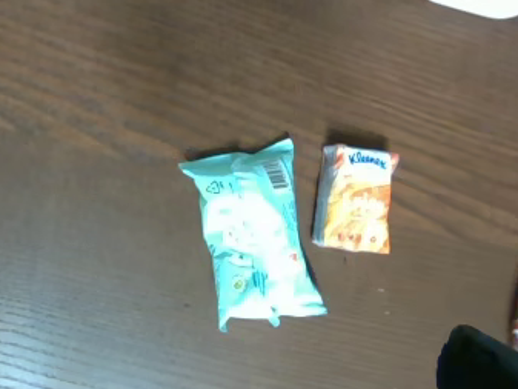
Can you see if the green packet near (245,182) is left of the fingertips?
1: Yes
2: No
2
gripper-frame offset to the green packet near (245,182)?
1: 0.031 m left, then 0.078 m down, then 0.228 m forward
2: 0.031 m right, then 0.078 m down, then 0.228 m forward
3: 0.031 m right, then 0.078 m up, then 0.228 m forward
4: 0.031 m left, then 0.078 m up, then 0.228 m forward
2
